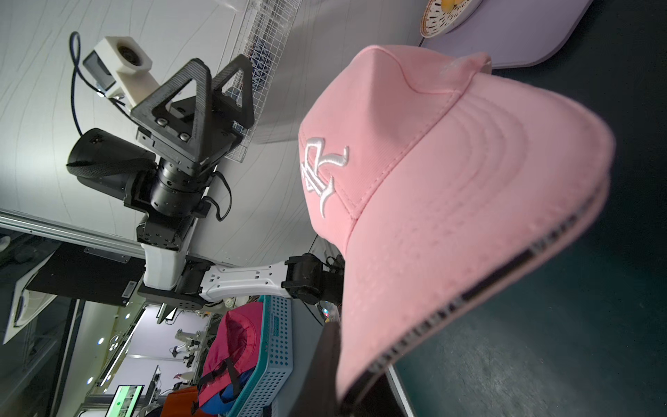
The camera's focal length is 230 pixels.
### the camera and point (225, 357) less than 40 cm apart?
Nope.

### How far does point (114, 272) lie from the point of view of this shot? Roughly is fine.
About 78 cm.

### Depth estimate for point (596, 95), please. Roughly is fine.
About 26 cm.

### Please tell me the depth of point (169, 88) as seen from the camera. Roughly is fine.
About 22 cm.

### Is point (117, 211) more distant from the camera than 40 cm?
Yep.

